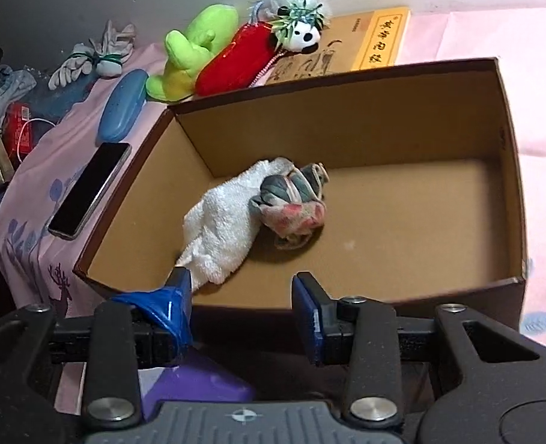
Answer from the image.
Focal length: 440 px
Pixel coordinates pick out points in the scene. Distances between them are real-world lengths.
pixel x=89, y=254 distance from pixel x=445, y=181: 31.8 centimeters
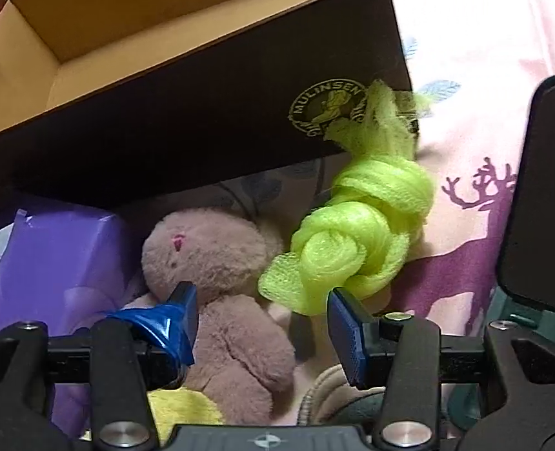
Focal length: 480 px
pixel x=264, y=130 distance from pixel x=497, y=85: 14.7 centimeters
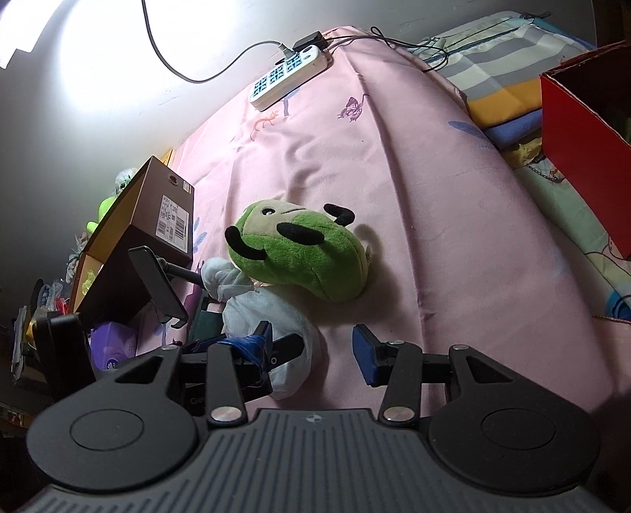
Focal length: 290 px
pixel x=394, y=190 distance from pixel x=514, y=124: 25.8 centimeters
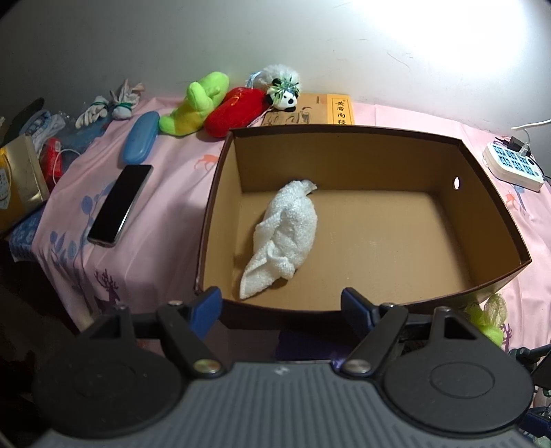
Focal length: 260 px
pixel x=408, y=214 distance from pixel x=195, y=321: 33.3 centimeters
